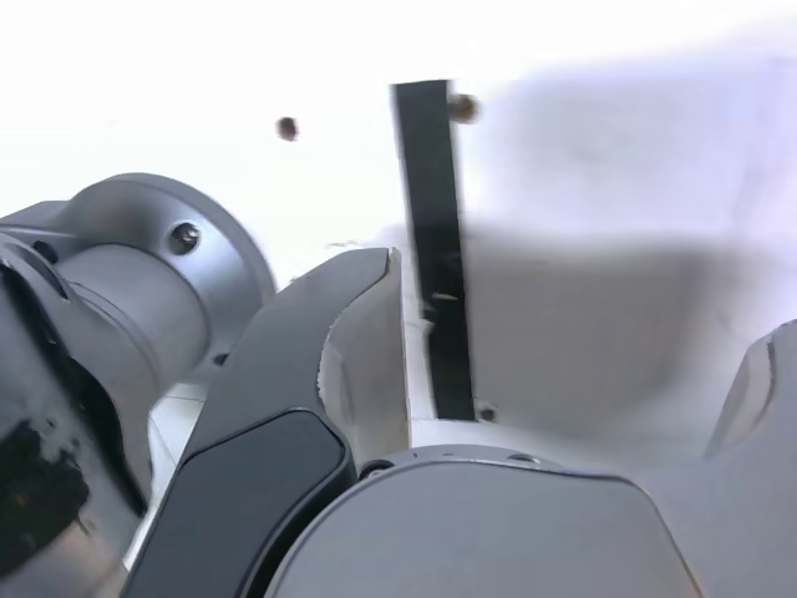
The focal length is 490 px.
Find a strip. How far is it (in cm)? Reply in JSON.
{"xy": [436, 249], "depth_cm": 19.1}
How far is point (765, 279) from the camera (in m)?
0.167
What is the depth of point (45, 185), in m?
0.219
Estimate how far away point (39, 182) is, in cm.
22.0
